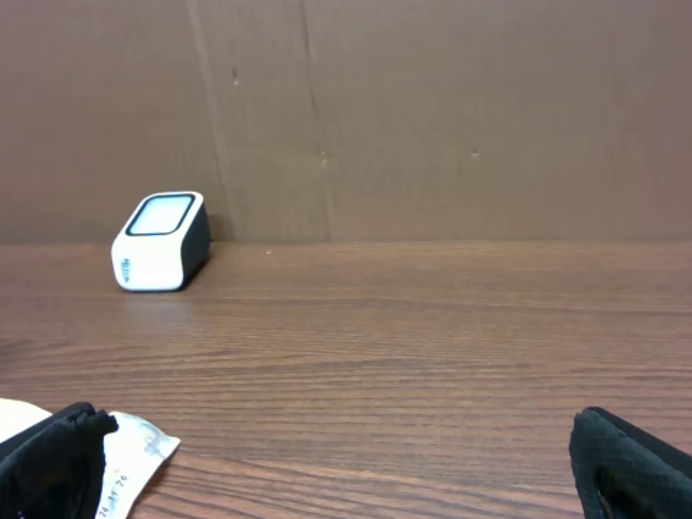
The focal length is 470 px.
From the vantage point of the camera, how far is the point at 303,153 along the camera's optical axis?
620 millimetres

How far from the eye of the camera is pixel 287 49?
56.5cm

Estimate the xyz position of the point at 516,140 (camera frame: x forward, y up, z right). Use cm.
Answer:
(55.8, 14.3, 20.5)

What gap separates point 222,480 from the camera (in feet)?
1.011

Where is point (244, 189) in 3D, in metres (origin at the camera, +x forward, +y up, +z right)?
(0.662, 0.099, -0.144)

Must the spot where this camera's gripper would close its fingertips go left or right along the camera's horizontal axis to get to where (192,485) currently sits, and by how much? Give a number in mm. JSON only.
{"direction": "left", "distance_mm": 102}

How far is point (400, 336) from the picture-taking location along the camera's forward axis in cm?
43.8

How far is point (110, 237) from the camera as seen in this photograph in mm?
754

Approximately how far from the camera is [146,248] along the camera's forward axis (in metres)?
0.550

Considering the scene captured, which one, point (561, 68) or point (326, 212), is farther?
point (326, 212)

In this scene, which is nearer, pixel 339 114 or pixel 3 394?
pixel 3 394

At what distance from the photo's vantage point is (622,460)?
0.078m

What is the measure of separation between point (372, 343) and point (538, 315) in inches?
6.44

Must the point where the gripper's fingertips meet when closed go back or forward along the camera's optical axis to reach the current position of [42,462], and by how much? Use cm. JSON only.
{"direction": "back", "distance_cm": 1.9}

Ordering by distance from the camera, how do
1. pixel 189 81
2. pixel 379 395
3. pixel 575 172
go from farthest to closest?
pixel 189 81 → pixel 575 172 → pixel 379 395

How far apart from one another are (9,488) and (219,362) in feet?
1.218

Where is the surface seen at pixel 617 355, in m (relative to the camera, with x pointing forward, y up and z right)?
(0.385, -0.080, 0.226)

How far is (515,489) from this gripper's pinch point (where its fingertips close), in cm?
23.7

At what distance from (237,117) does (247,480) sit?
1.515 ft

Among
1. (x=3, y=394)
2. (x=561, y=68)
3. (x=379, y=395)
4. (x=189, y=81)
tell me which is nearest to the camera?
(x=379, y=395)

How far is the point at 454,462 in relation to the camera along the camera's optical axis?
304 mm

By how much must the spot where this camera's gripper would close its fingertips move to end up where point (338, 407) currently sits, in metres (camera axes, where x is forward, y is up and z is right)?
(0.266, -0.080, -0.007)

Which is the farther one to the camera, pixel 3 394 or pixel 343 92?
pixel 343 92

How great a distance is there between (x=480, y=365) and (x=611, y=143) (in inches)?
13.08

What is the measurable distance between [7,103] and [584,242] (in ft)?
2.727

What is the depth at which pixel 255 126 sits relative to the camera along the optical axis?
2.023 feet

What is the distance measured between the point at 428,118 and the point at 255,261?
0.940ft
